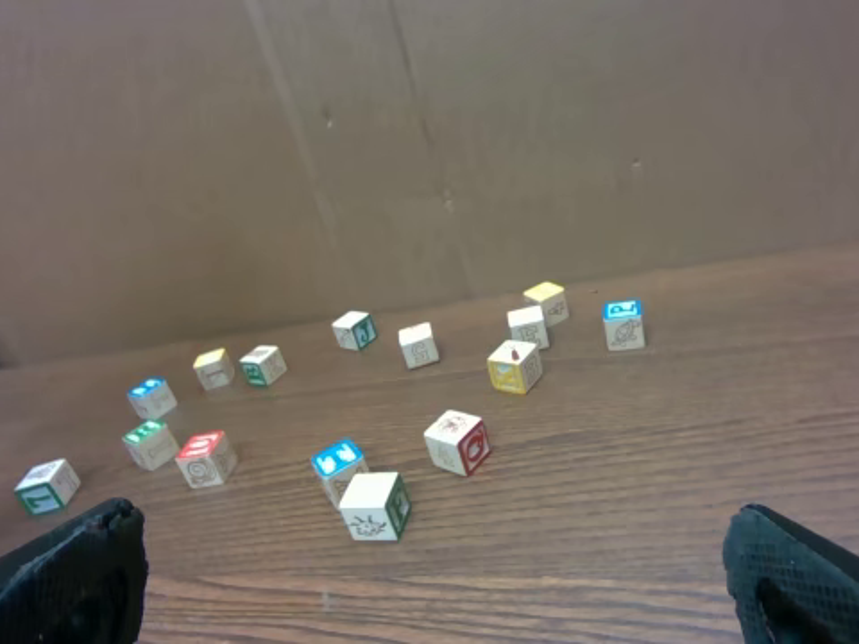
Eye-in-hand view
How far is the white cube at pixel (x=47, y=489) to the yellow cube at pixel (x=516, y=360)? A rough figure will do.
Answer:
Around 40 centimeters.
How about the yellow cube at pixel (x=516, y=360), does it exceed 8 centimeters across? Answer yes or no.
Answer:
No.
